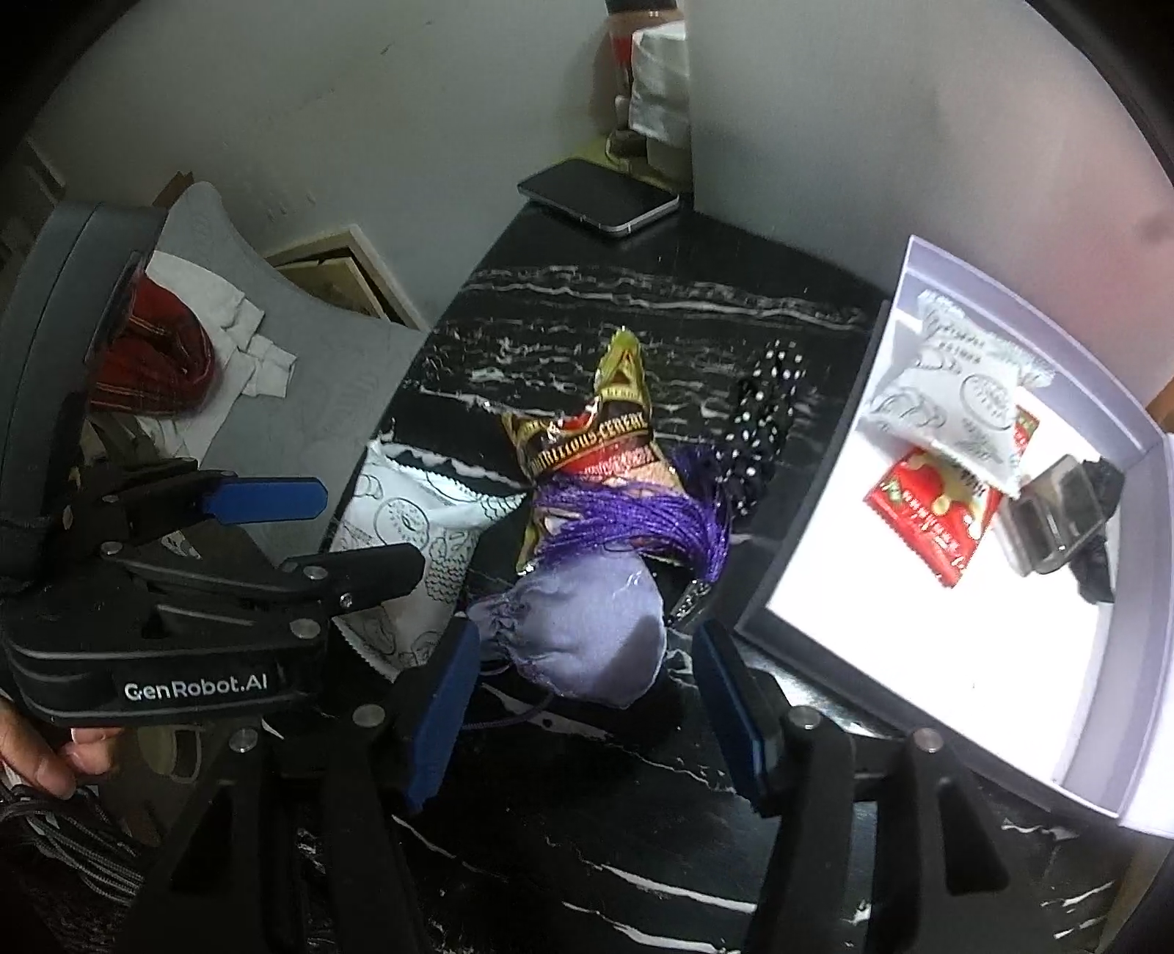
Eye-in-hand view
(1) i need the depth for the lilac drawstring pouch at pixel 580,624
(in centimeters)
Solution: 14.1cm
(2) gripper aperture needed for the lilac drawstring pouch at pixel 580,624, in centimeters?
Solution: 5.5cm
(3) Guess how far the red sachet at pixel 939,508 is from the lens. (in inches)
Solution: 6.2in
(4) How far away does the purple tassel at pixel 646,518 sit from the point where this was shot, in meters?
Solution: 0.151m
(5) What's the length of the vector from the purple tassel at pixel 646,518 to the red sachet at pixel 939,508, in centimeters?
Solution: 13.7cm
